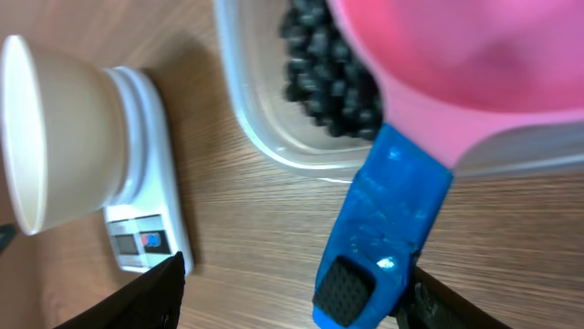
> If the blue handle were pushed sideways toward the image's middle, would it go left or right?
left
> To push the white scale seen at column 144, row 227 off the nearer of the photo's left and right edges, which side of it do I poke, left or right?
right
